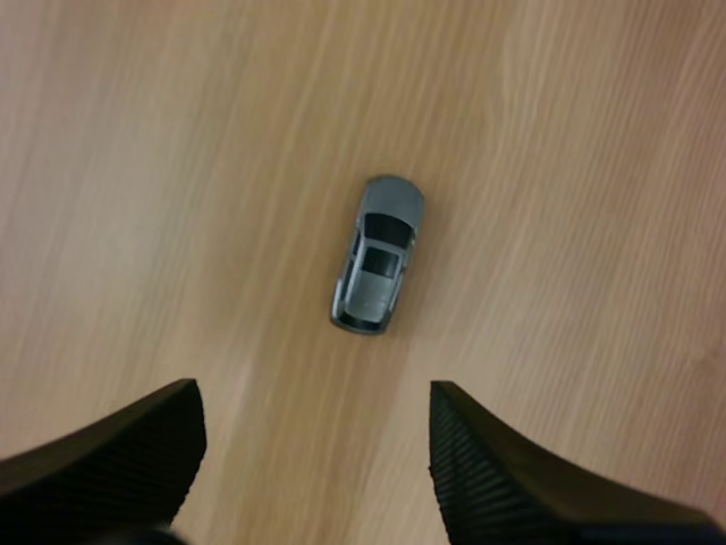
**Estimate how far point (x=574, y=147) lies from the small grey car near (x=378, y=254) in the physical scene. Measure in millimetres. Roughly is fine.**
about 108mm

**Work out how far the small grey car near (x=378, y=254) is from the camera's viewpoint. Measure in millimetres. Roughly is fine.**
about 176mm

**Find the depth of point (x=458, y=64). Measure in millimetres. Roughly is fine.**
about 196mm

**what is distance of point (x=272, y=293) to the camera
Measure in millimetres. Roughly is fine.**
about 197mm

